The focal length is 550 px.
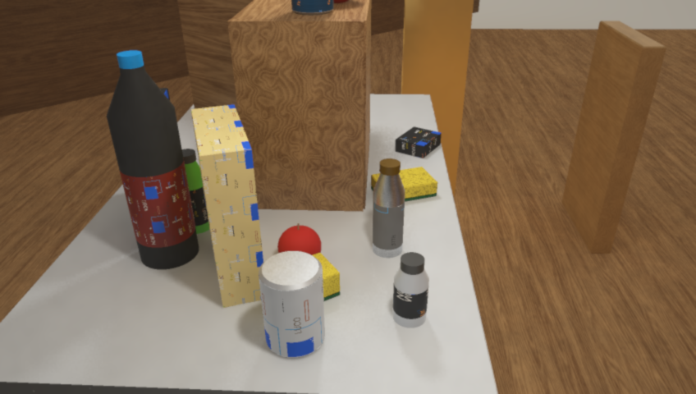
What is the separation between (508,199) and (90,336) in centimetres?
192.0

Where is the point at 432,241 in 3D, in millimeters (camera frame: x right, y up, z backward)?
(136, -71, -872)

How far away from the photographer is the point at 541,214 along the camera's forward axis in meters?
2.21

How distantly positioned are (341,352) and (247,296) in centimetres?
15.8

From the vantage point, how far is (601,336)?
5.278 feet

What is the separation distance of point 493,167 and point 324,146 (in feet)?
6.03

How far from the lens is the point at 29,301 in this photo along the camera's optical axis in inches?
29.68

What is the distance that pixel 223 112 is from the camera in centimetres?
74.7

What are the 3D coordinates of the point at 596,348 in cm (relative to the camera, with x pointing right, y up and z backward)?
(71.2, -43.4, -156.6)

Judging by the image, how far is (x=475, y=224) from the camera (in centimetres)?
215.1

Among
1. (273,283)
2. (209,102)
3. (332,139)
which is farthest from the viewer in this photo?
(209,102)

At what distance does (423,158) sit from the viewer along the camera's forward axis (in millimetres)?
1139

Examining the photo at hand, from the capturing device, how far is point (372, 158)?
3.749 ft

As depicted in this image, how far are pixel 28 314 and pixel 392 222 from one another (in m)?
0.51

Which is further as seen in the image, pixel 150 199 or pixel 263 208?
pixel 263 208

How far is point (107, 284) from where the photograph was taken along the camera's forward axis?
785 millimetres

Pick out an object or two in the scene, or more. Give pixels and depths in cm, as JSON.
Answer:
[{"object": "bottle", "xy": [152, 167], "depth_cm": 73.4}, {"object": "box", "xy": [418, 142], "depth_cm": 114.1}, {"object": "can", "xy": [292, 303], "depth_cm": 61.2}]

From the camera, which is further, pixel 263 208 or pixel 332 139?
pixel 263 208
